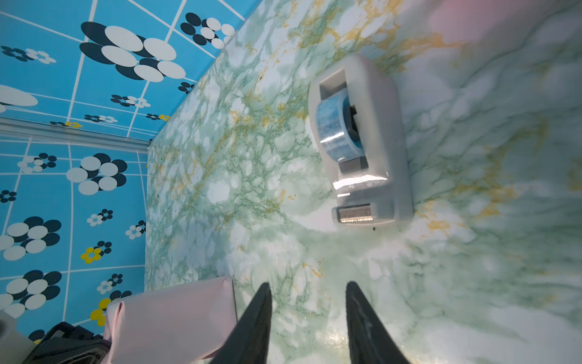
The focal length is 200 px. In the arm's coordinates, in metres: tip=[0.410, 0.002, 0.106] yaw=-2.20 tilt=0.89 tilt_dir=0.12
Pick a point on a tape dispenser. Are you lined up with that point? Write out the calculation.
Tape dispenser: at (362, 142)
Going straight down, the gripper lands at: (379, 255)
Gap right in the picture ≈ 0.008 m (measured parallel to the ground, though from here the point appears left of the landing spot)
Gap up in the picture ≈ 0.077 m
Picture right, in the arm's axes = (cos(yaw), sin(yaw)) = (cos(-2.20), sin(-2.20)) = (-0.589, -0.808)
Picture up, in the arm's axes = (-sin(yaw), cos(yaw)) = (0.808, -0.589)
Move = gap right × picture right + gap up × picture up = 0.008 × (-0.589, -0.808) + 0.077 × (0.808, -0.589) = (0.058, -0.052) m
Goal = tip + move = (0.410, 0.002) + (0.058, -0.052) = (0.468, -0.050) m
Length of the move = √(0.058² + (-0.052)²) = 0.078 m
Lined up (within 0.02 m)? 0.078 ≥ 0.02, so no
